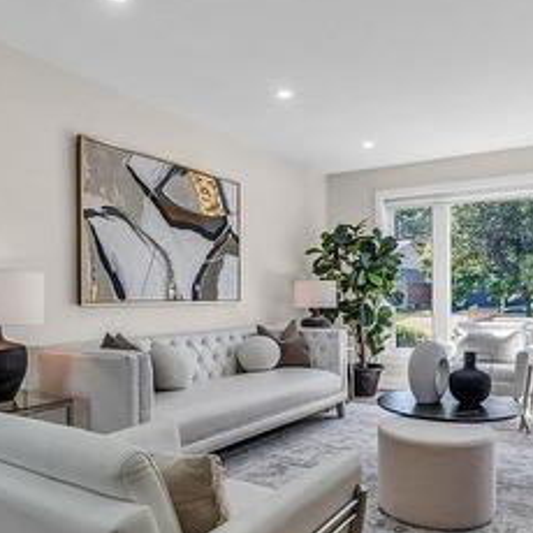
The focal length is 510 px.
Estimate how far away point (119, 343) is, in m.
3.231
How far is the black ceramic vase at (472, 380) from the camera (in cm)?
287.3
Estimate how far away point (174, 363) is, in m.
3.414
